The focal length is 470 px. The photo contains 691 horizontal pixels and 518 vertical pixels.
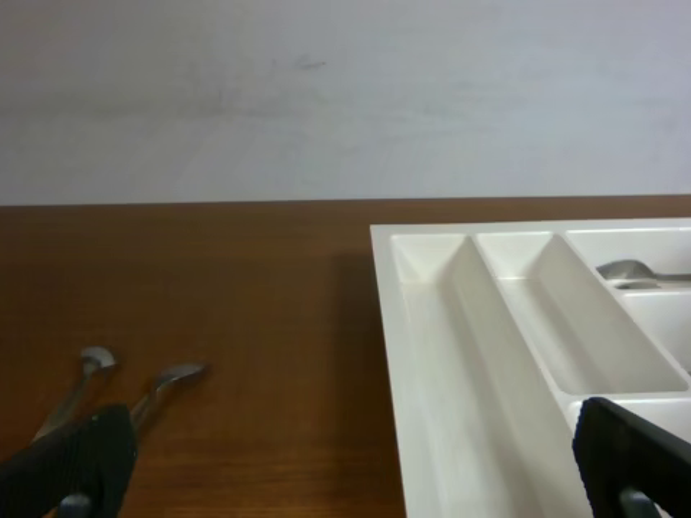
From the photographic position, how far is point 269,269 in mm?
473

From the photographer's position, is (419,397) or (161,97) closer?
(419,397)

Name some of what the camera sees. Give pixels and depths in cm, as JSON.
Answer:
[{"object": "brown table", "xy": [256, 288], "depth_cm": 44.5}]

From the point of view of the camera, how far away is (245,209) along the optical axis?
1.970 ft

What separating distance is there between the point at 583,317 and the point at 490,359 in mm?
93

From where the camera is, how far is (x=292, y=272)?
467 millimetres

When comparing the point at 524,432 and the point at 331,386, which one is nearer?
the point at 524,432

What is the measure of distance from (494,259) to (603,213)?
231 mm

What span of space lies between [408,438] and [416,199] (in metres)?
0.421

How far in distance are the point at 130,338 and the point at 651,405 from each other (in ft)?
1.214

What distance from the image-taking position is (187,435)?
301 mm

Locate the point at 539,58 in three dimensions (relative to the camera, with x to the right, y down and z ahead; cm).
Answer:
(22.8, -23.6, 54.1)

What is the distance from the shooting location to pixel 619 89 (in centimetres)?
55.5

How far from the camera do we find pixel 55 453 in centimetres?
7.3

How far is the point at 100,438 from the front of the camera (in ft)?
0.278

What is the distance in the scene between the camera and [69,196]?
24.28 inches

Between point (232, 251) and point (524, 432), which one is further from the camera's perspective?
point (232, 251)

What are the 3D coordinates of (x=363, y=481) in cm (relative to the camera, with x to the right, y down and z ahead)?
(1.1, 12.9, 26.9)
